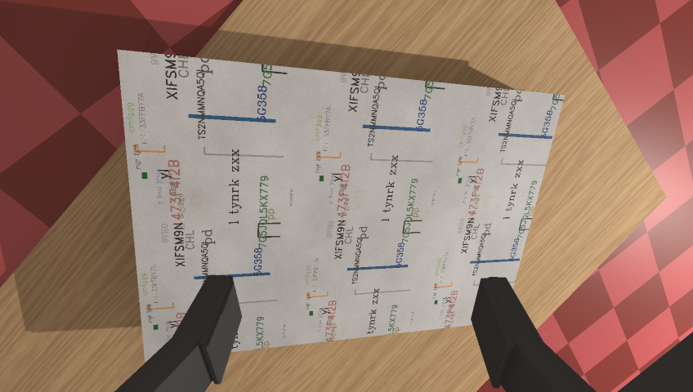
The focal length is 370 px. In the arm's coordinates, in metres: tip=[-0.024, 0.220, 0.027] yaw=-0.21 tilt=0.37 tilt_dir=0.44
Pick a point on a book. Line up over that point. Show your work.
Book: at (324, 194)
Spot straight below the gripper: (310, 210)
Gap right in the picture ≈ 0.009 m
Gap up in the picture ≈ 0.008 m
Picture right, in the arm's axes = (cos(yaw), sin(yaw)) = (cos(-0.21), sin(-0.21)) = (0.978, -0.208)
Picture up, in the arm's axes = (-sin(yaw), cos(yaw)) = (0.208, 0.978)
Move = gap right * picture right + gap up * picture up = 0.009 * (0.978, -0.208) + 0.008 * (0.208, 0.978) = (0.010, 0.006) m
Target = tip + move = (-0.024, 0.220) + (0.010, 0.006) = (-0.014, 0.226) m
Length of the move = sqrt(0.010^2 + 0.006^2) = 0.012 m
Already lined up (within 0.02 m)? 0.012 < 0.02, so yes
